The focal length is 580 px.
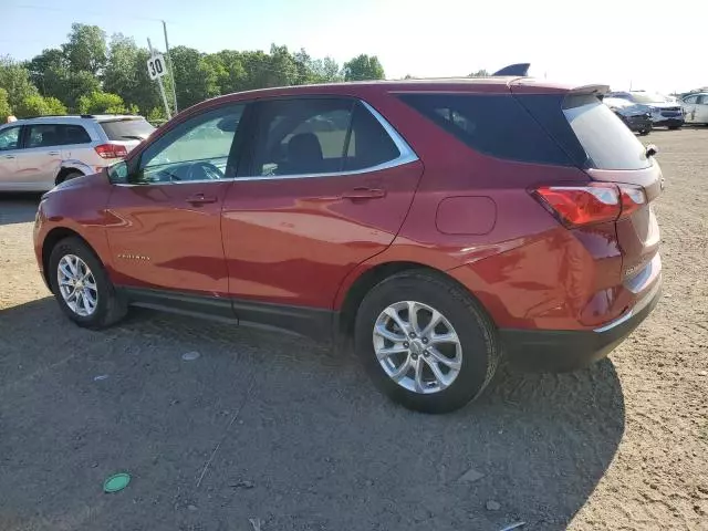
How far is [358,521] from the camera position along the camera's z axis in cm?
245

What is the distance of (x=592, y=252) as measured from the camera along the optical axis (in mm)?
2668

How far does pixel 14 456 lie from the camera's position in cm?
299

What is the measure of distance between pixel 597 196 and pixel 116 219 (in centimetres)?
330

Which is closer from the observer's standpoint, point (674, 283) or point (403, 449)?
point (403, 449)

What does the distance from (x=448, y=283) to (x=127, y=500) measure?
1.83 m

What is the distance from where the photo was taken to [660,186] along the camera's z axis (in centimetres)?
320

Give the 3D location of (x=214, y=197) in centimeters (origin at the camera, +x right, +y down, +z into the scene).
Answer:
(-89, -43, 372)

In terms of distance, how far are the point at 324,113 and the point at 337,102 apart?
11 cm

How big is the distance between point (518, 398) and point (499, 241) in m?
1.07

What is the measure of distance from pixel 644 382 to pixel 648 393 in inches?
5.2

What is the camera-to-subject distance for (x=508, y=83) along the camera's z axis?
9.85 feet

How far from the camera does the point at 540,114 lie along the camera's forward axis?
2867 millimetres

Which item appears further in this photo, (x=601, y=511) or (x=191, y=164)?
(x=191, y=164)

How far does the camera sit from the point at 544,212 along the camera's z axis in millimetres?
2682

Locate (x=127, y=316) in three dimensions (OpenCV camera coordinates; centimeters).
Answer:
(-189, 43, 486)

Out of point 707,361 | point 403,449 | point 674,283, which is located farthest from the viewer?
point 674,283

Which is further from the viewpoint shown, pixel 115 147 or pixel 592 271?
pixel 115 147

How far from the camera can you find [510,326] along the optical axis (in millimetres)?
2871

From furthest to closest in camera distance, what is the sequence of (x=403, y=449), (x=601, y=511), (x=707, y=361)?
(x=707, y=361)
(x=403, y=449)
(x=601, y=511)

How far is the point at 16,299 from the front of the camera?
18.2ft

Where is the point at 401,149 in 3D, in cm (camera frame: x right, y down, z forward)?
(25, -61, 309)

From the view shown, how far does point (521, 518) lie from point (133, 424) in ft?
6.90
